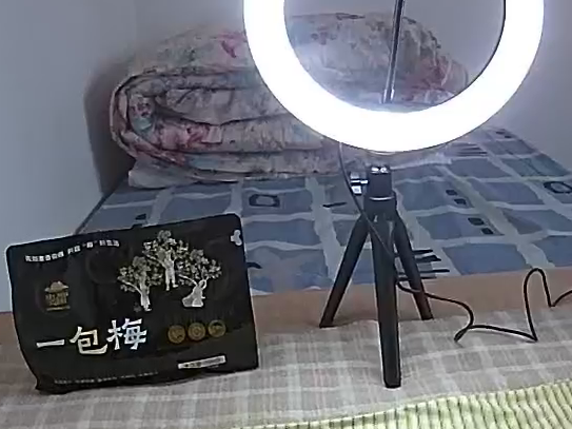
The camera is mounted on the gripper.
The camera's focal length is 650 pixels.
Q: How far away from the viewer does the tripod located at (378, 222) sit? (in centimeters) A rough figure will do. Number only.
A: 61
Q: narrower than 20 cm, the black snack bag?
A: yes
